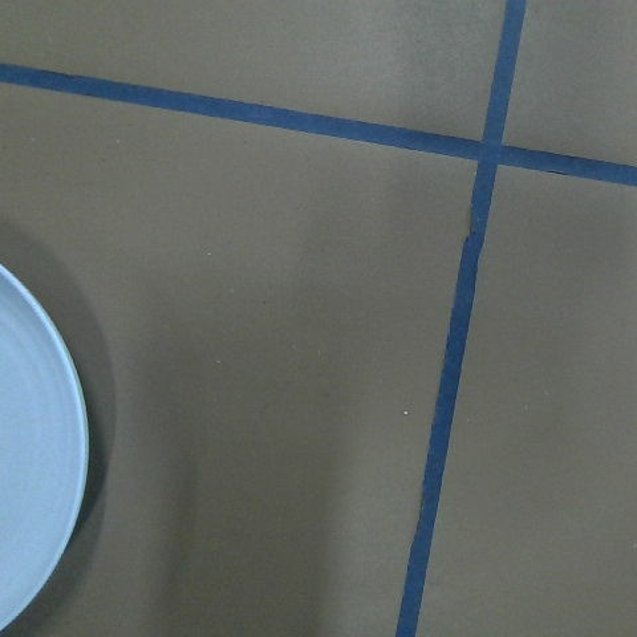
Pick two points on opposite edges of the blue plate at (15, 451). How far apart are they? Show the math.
True size ~ 15.5 cm
Opposite edges: (28, 291), (28, 605)
Size in the image = 605 - 291 = 314 px
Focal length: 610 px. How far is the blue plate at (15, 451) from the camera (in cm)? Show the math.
Depth = focal length * true size / size in the image = 610 * 15.5 / 314 = 30.1 cm
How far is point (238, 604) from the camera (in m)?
0.322
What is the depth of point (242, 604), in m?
0.322
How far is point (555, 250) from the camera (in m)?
0.318
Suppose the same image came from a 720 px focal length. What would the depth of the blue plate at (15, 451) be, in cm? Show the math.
Depth = focal length * true size / size in the image = 720 * 15.5 / 314 = 35.5 cm
